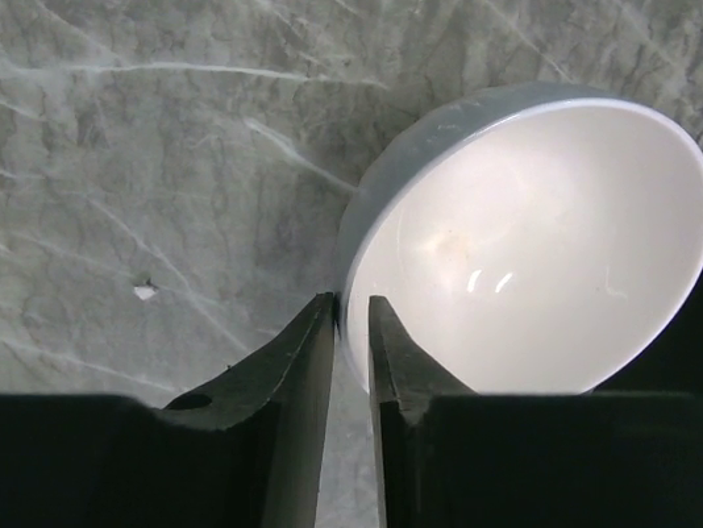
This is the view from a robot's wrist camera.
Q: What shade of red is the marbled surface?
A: It isn't red; it's grey.
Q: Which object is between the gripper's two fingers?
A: The rim of the bowl.
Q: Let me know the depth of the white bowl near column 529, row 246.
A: 19.8 centimeters
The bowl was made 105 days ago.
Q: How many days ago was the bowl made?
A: 105 days ago.
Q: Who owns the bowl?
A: The photo can't tell us that.
